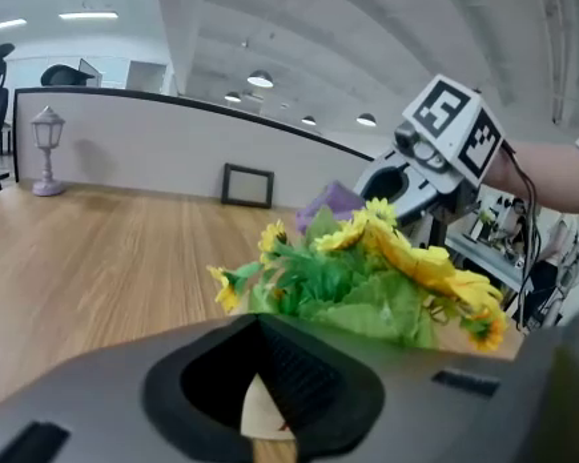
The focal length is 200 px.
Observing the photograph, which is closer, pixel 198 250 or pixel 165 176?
pixel 198 250

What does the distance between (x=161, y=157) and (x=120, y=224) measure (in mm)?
240

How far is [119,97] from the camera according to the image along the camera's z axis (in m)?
0.310

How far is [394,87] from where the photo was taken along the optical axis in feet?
14.381

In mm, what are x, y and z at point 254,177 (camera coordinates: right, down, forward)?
(-98, -157, 561)

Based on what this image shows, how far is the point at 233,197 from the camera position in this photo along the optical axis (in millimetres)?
535

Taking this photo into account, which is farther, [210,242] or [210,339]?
[210,242]

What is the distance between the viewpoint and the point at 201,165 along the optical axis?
0.487 metres

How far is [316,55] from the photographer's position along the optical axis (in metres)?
3.710

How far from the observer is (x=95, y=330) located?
0.120 m

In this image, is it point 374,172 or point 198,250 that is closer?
point 374,172

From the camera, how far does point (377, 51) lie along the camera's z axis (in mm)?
3192

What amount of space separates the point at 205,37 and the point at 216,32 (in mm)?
378

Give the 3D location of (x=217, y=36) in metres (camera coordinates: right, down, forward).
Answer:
(-1.418, -4.342, 3.088)

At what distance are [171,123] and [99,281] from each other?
41.8 centimetres

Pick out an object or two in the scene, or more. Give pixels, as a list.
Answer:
- small lantern (47,152)
- flowers (387,272)

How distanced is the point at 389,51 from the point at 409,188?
5042 mm

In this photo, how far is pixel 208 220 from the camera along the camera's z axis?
40.2 centimetres
